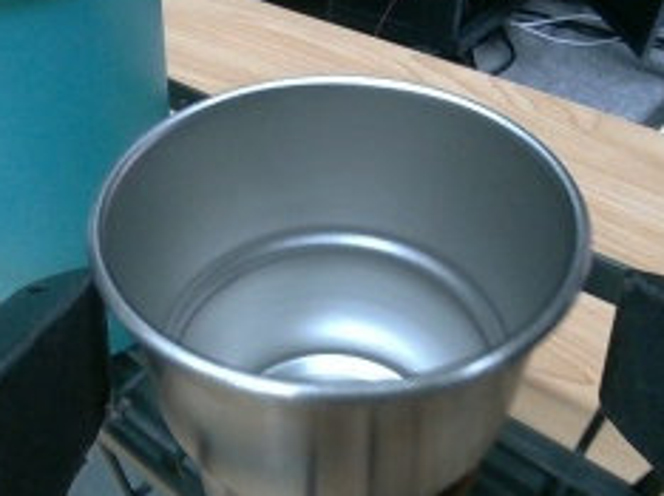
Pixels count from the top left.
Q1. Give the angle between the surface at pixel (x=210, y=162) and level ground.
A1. around 82 degrees

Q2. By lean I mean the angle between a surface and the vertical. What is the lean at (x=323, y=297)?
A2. around 32 degrees

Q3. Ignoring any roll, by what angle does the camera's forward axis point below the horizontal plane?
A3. around 43 degrees

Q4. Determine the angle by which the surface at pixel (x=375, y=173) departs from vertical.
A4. around 13 degrees

